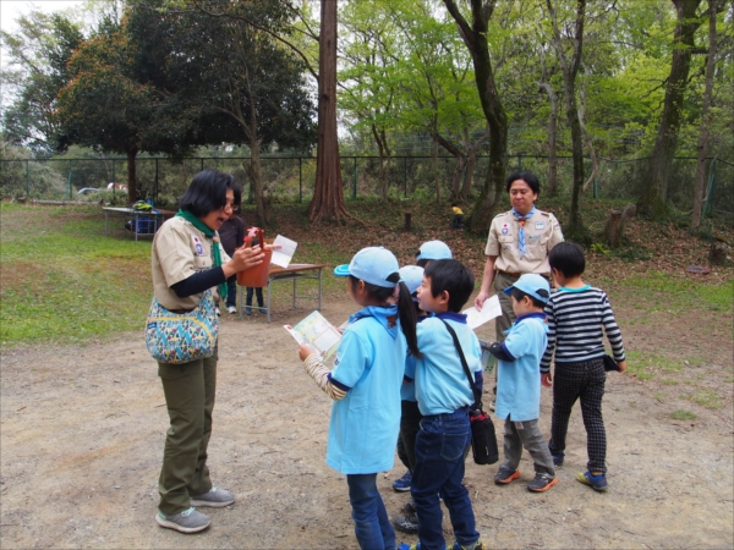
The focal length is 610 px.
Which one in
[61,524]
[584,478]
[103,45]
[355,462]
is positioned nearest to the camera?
[355,462]

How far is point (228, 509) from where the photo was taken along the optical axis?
3.32 meters

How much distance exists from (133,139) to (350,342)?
16.7 meters

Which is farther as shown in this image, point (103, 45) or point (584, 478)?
point (103, 45)

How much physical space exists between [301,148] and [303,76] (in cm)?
274

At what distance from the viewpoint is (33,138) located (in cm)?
3241

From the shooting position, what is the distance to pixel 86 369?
6.08m

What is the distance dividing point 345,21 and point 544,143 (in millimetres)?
9849

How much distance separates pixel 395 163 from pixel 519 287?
831 inches

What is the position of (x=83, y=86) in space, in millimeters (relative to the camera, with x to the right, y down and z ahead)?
(-7128, -4757, 15414)

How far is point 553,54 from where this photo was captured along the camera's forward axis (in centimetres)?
1786

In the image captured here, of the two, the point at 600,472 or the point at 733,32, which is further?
the point at 733,32

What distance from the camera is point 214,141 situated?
17.6 m

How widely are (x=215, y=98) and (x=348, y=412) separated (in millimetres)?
14920

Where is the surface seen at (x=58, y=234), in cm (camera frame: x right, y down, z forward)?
(-784, -104, 1554)

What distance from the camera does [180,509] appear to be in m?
3.08

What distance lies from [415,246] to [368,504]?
502 inches

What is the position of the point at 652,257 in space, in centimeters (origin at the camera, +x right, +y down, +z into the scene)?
(665, -41, 1427)

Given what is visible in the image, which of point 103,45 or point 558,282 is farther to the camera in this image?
point 103,45

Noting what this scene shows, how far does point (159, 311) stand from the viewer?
2867 mm

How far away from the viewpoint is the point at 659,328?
846 cm

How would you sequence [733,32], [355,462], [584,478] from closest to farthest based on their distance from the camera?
1. [355,462]
2. [584,478]
3. [733,32]

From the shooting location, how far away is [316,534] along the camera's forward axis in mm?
3117
